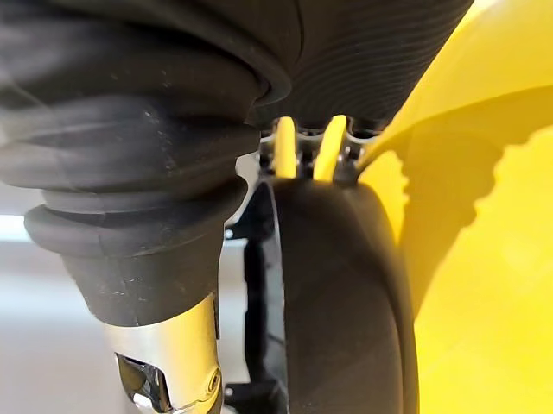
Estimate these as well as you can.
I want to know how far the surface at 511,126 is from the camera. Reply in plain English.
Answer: As far as I can tell, the surface at 511,126 is 9.1 cm from the camera.
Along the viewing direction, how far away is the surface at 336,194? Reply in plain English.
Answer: The estimated depth of the surface at 336,194 from the camera is 12.0 cm.
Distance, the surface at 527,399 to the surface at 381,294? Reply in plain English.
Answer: The surface at 381,294 lies at a distance from the surface at 527,399 of about 5.9 cm.
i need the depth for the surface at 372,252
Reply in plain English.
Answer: Measured from the camera, the surface at 372,252 is 13.6 cm away.
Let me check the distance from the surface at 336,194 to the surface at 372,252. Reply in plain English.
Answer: A straight line from the surface at 336,194 to the surface at 372,252 would be 4.0 cm long.
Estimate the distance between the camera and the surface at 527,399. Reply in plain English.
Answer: The depth of the surface at 527,399 is 8.4 cm.
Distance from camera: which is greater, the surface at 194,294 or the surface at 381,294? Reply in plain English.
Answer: Of the surface at 194,294 and the surface at 381,294, the more remote from the camera is the surface at 381,294.
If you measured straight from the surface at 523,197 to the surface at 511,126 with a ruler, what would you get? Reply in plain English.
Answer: From the surface at 523,197 to the surface at 511,126 it is 2.5 cm.
